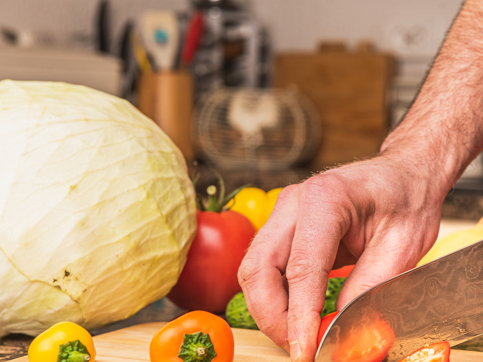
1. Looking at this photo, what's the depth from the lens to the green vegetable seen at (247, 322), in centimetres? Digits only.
65.0
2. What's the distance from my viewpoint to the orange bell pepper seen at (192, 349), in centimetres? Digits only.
52.4
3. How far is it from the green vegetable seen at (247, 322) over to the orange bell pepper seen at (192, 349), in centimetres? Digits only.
12.7
